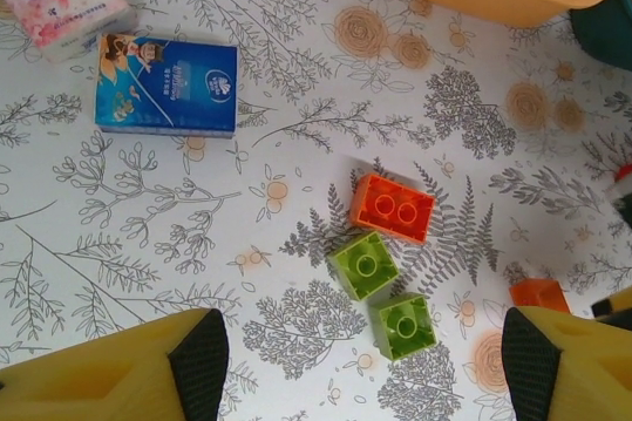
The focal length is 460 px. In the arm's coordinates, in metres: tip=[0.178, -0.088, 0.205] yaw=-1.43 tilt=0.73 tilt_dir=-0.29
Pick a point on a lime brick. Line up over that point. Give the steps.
Lime brick: pixel (364, 264)
Where the gripper would land: (250, 280)
Gap right in the image ≈ 0.067 m
Gap up in the image ≈ 0.009 m
Image right, in the arm's axes = (cos(yaw), sin(yaw)) = (cos(-1.43), sin(-1.43)) = (0.140, -0.990)
Image up, in the arm's axes = (-sin(yaw), cos(yaw)) = (0.990, 0.140)
Move = gap right * image right + gap up * image up = 0.067 * (0.140, -0.990) + 0.009 * (0.990, 0.140) = (0.018, -0.065) m
Goal = tip + move = (0.178, -0.088) + (0.018, -0.065) = (0.196, -0.153) m
Distance to move = sqrt(0.018^2 + (-0.065)^2) = 0.067 m
Lined up already (within 0.02 m)? 0.067 >= 0.02, so no
